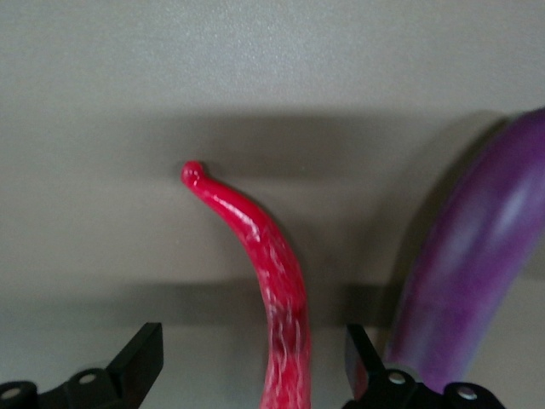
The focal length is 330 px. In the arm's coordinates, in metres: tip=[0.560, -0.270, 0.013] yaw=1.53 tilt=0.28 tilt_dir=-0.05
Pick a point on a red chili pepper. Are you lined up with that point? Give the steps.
Red chili pepper: pixel (286, 391)
Spot straight below the gripper: (256, 307)
Error right in the image ≈ 0.015 m
Error up in the image ≈ -0.030 m
Image right, in the arm's axes = (cos(yaw), sin(yaw)) = (cos(1.53), sin(1.53)) = (0.041, 0.999)
Image up, in the arm's axes = (-sin(yaw), cos(yaw)) = (-0.999, 0.041)
Move = error right * image right + error up * image up = 0.015 * (0.041, 0.999) + (-0.030) * (-0.999, 0.041) = (0.031, 0.014) m
Target = tip + move = (0.560, -0.270) + (0.031, 0.014) = (0.591, -0.256) m
Length of the move = sqrt(0.031^2 + 0.014^2) = 0.034 m
Lined up (within 0.02 m)? 0.034 >= 0.02, so no
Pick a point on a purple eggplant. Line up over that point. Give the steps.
Purple eggplant: pixel (483, 236)
Spot straight below the gripper: (256, 307)
Error right in the image ≈ 0.098 m
Error up in the image ≈ 0.055 m
Image right, in the arm's axes = (cos(yaw), sin(yaw)) = (cos(1.53), sin(1.53)) = (0.041, 0.999)
Image up, in the arm's axes = (-sin(yaw), cos(yaw)) = (-0.999, 0.041)
Move = error right * image right + error up * image up = 0.098 * (0.041, 0.999) + 0.055 * (-0.999, 0.041) = (-0.051, 0.100) m
Target = tip + move = (0.560, -0.270) + (-0.051, 0.100) = (0.509, -0.170) m
Length of the move = sqrt((-0.051)^2 + 0.100^2) = 0.112 m
Lined up already (within 0.02 m)? 0.112 >= 0.02, so no
